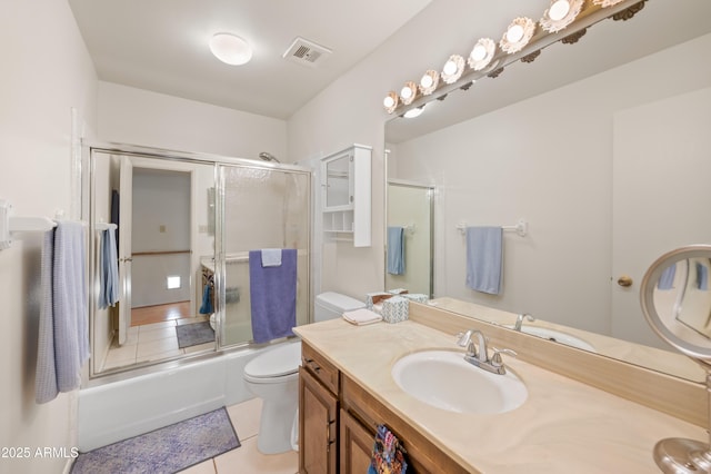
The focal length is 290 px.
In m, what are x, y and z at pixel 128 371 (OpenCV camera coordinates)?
(-1.54, 0.91, 1.98)

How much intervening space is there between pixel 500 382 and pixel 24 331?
1745 millimetres

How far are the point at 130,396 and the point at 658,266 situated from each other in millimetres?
2683

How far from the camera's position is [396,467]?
0.81 m

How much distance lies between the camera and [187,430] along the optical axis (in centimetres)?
194

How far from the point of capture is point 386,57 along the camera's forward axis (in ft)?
6.38

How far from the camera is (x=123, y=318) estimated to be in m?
2.53

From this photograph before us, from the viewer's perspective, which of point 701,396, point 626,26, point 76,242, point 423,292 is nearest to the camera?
point 701,396

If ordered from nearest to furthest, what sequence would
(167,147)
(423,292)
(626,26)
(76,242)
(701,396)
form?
(701,396) → (626,26) → (76,242) → (423,292) → (167,147)

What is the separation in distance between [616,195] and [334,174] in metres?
1.71

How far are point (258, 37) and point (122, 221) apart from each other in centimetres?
186

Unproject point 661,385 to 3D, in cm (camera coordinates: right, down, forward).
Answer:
(86, 42, 82)

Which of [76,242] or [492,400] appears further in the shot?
[76,242]

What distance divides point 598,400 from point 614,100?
0.95 meters

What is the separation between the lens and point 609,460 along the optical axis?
644 millimetres

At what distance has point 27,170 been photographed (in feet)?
3.64

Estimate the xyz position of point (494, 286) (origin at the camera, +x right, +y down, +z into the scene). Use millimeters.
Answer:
(635, 225, 1328)

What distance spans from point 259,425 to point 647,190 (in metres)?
2.37

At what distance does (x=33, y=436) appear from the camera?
114 cm

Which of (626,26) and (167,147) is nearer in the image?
(626,26)

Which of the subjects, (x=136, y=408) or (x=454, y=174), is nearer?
(x=454, y=174)

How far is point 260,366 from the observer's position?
6.03ft

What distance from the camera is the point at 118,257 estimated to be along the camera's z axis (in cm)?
231
